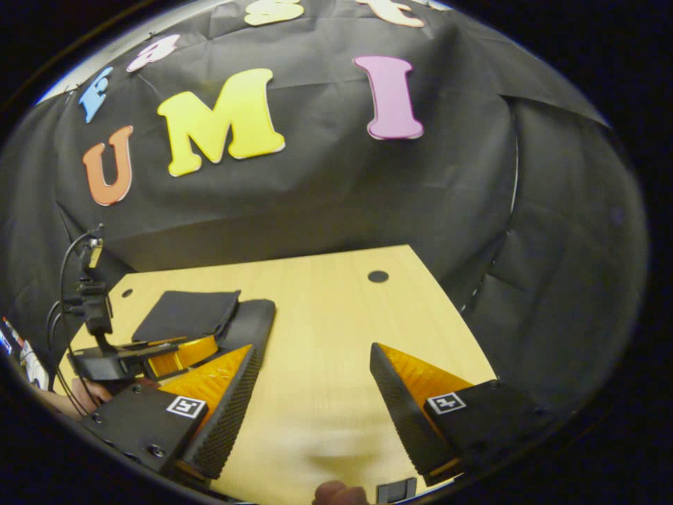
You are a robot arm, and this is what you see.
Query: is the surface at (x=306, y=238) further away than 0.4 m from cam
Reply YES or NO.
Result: YES.
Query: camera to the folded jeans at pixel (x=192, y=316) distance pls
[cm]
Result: Approximately 41.6 cm.
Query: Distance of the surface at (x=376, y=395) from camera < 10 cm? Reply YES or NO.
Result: NO.
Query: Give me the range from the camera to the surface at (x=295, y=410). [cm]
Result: Approximately 26.4 cm.
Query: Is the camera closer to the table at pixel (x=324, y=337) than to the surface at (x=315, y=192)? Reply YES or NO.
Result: YES.
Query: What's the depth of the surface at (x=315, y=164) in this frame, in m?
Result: Approximately 0.542 m.
